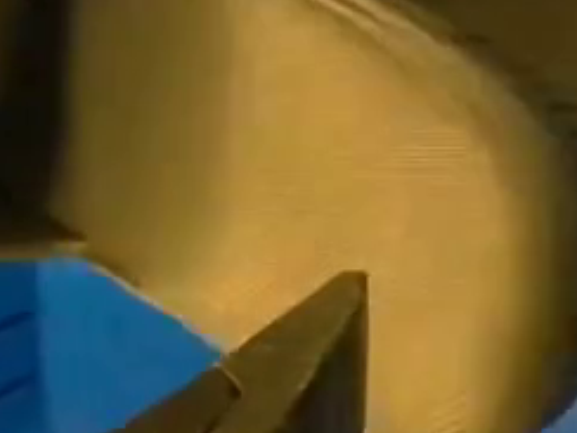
Q: which one is more distant the surface at (171, 412) or the surface at (22, 431)
Options: the surface at (22, 431) | the surface at (171, 412)
A: the surface at (22, 431)
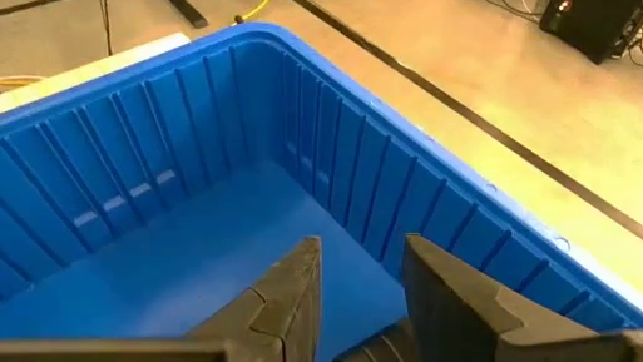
Q: which one is more distant the surface at (606, 87) or the surface at (313, 59)
Options: the surface at (606, 87) | the surface at (313, 59)
A: the surface at (606, 87)
